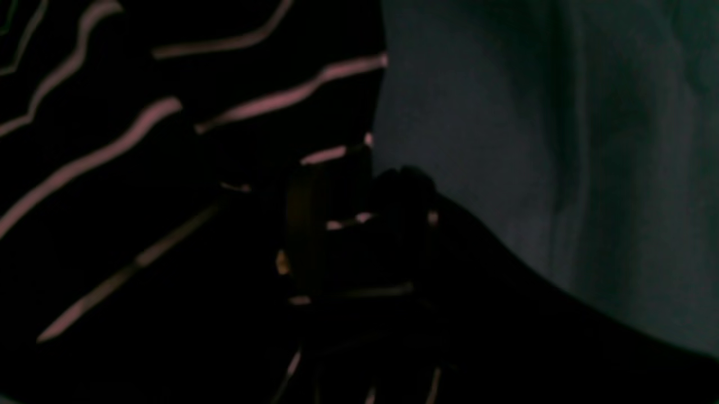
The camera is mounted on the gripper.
Give the depth of point column 711, row 326 relative to the camera. Answer in inches. No need to be exact.
4

Give me the depth of point column 713, row 316. Answer in inches. No need to be exact.
4

